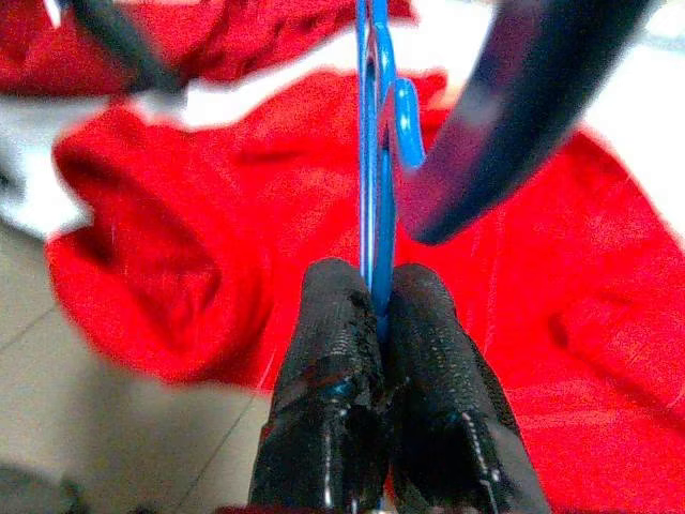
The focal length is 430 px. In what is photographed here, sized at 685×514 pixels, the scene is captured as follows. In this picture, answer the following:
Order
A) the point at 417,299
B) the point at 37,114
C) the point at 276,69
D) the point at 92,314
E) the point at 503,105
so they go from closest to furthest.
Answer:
the point at 503,105
the point at 417,299
the point at 92,314
the point at 37,114
the point at 276,69

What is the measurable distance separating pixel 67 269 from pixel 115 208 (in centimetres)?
3.4

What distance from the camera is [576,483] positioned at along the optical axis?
182 millimetres

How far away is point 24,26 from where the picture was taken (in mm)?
334

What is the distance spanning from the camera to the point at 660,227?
0.830 feet

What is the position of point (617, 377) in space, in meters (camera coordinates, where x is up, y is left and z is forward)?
(-0.058, -0.132, 0.205)

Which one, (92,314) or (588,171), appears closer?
(92,314)

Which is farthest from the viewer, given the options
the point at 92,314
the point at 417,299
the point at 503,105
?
the point at 92,314

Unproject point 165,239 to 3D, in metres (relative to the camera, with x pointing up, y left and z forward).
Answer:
(0.007, 0.082, 0.205)

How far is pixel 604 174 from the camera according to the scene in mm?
275

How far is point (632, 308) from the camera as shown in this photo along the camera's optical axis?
0.718ft

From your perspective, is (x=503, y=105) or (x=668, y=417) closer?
(x=503, y=105)

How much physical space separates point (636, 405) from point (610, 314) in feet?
0.141

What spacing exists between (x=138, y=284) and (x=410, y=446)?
0.181m

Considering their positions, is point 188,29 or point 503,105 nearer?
point 503,105

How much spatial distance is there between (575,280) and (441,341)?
20.1 centimetres

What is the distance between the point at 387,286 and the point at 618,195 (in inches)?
9.85

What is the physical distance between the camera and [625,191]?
0.268 metres

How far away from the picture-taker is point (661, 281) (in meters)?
0.230

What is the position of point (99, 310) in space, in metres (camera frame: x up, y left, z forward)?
(-0.024, 0.102, 0.185)

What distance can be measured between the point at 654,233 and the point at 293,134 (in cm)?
23.2

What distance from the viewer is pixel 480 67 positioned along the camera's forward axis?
0.053 meters

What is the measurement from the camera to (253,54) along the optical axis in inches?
16.60
